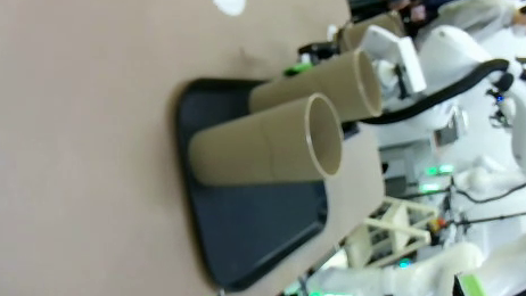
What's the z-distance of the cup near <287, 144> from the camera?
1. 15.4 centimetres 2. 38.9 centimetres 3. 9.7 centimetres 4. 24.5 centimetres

2

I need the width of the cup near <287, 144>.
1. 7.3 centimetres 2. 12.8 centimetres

1

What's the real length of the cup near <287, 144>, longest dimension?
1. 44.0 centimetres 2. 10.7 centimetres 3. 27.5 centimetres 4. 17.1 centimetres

4

